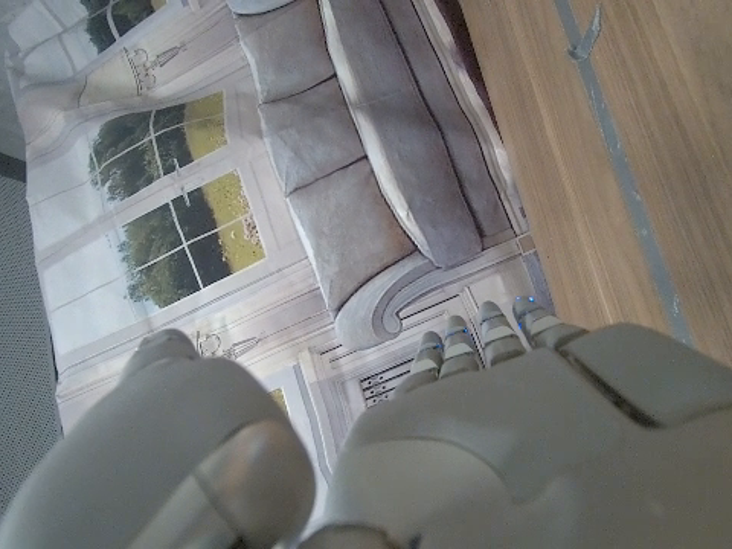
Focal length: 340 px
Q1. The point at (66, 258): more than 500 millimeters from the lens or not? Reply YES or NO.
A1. YES

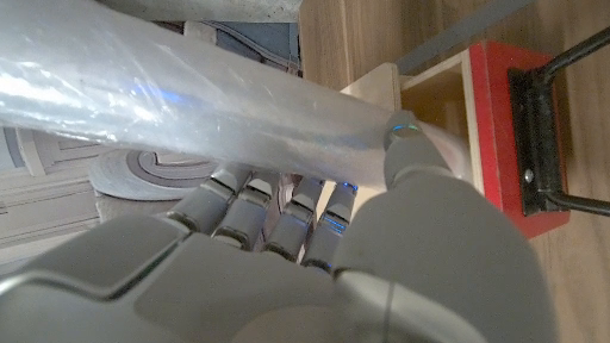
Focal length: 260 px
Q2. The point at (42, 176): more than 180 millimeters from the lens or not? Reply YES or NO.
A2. YES

